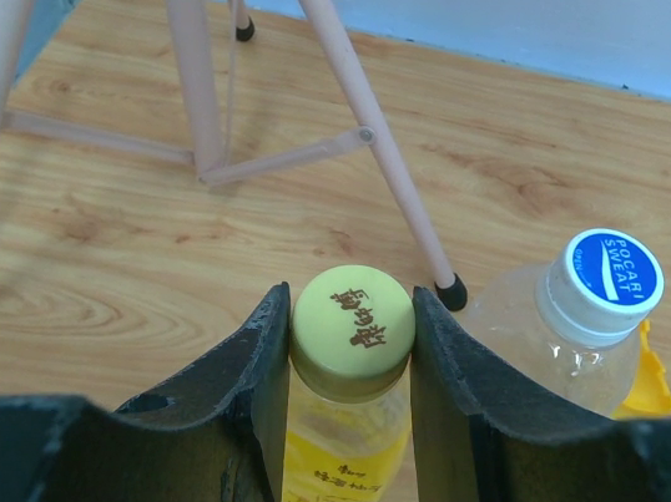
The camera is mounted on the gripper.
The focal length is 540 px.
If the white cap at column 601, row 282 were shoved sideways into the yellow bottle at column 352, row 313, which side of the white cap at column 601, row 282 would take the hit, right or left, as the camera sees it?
left
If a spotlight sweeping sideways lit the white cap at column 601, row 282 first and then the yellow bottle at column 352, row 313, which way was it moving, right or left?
left
